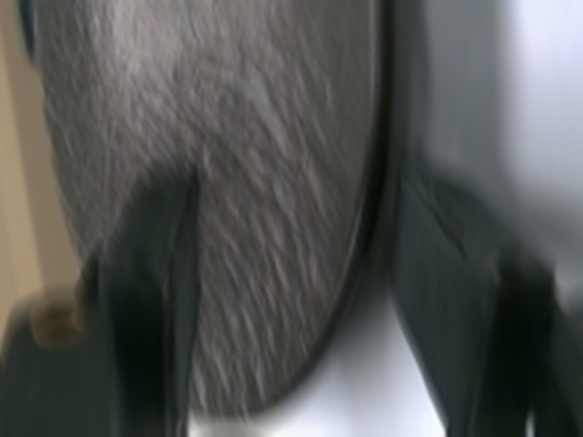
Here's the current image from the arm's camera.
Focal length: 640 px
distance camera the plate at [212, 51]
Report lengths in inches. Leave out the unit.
7
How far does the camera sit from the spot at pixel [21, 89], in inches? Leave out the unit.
47
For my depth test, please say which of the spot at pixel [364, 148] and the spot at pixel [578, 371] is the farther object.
spot at pixel [364, 148]
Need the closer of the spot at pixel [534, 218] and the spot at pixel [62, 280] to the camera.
spot at pixel [534, 218]
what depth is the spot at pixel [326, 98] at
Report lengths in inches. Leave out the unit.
5
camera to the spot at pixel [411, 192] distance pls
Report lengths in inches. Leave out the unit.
4
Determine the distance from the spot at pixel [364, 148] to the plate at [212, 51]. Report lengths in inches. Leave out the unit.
3
